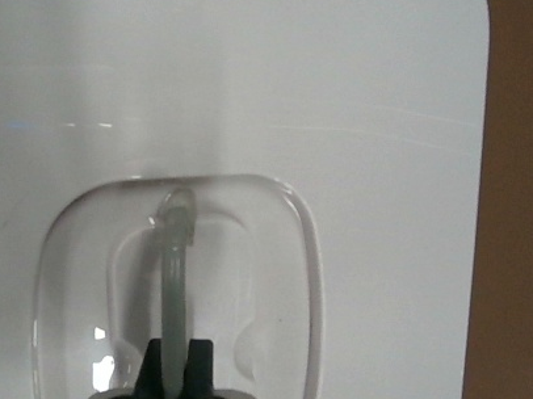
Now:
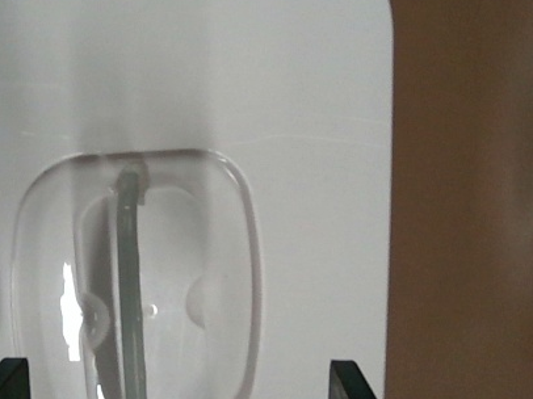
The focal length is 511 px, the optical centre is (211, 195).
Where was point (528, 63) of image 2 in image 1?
out of view
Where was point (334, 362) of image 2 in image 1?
on the gripper
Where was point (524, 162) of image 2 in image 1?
out of view
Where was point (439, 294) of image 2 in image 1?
[495, 327]
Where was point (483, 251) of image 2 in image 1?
out of view
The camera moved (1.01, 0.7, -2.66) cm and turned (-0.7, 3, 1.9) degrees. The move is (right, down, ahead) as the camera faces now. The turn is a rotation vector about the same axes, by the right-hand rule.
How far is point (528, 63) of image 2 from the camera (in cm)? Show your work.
Match in image 1: out of view, so can't triangulate
Depth ≈ 44.4 cm
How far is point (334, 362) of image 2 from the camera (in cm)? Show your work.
Match in image 1: it moves with the camera, so can't triangulate
Depth ≈ 14.4 cm
